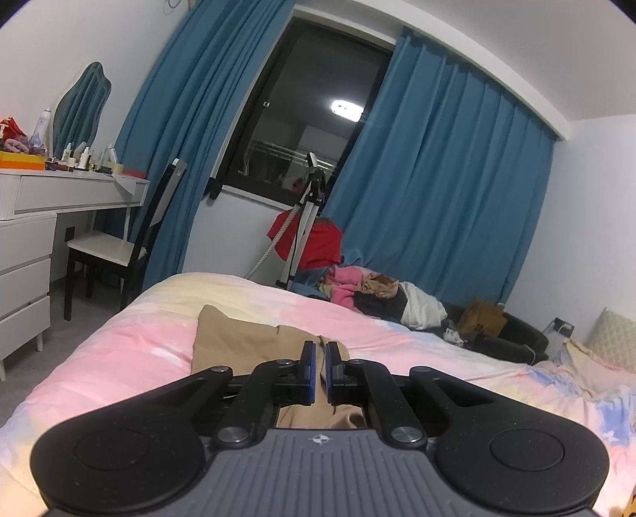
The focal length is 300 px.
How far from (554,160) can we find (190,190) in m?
2.869

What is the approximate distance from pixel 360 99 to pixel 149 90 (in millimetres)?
1504

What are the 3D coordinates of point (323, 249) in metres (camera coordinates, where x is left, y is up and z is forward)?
(-0.003, 0.152, 1.585)

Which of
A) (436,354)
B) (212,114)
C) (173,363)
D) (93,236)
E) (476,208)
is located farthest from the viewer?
(476,208)

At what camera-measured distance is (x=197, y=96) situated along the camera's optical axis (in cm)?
155.2

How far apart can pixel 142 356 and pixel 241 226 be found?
1592 mm

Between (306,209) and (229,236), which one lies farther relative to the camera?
(229,236)

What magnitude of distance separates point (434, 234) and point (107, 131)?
90.69 inches

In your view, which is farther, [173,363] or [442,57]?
[442,57]

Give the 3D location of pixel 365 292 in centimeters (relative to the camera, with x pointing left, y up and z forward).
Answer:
(-24.2, -8.4, 167.6)

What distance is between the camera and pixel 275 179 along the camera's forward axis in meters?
1.950

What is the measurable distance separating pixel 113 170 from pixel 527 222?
9.581 feet

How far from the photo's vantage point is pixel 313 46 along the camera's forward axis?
68.16 inches

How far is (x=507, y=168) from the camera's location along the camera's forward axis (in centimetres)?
184.6

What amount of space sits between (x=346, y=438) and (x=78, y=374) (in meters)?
0.405

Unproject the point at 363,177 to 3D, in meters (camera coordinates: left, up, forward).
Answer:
(-0.257, 0.635, 1.814)

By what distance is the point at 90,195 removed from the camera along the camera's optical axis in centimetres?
100.7

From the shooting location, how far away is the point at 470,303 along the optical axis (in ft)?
6.473

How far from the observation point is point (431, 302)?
1543mm

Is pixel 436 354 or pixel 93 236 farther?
pixel 93 236

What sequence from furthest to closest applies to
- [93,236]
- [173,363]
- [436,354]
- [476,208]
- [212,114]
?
[476,208] > [212,114] > [93,236] > [436,354] > [173,363]

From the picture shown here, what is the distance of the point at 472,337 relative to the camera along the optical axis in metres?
1.718

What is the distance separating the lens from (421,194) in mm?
1888
